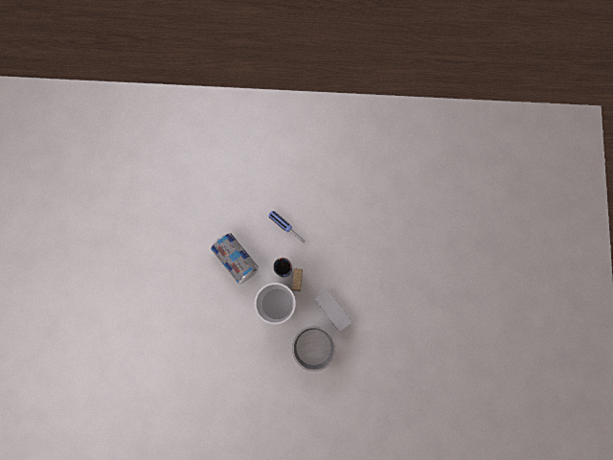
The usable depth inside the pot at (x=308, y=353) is 49 mm.
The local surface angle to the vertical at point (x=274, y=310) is 90 deg.
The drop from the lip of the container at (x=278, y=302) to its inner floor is 94 mm.
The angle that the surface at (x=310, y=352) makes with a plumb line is 90 deg.
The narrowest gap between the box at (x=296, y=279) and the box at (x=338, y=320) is 41 mm.
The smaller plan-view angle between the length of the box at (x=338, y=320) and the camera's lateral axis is 52 deg.
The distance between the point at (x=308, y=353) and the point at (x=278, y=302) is 149 mm.
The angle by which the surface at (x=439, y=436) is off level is 0 deg.
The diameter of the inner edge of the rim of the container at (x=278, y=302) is 89 mm.
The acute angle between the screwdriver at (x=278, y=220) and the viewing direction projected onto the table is 51 deg.
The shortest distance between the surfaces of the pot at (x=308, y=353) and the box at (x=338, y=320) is 23 mm.
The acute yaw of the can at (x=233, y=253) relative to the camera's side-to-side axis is 50 deg.
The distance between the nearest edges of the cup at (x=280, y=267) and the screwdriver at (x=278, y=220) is 63 mm.
